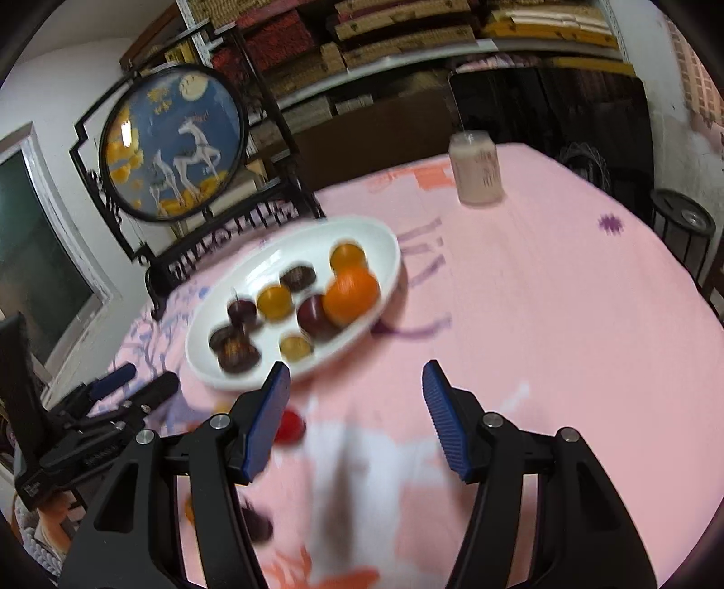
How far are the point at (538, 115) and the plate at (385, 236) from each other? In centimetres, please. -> 243.3
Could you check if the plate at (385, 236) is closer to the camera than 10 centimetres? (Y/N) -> N
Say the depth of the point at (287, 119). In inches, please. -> 40.1
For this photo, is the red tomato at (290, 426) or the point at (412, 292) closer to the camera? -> red tomato at (290, 426)
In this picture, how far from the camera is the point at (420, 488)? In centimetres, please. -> 12.9
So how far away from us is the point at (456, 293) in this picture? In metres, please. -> 0.232
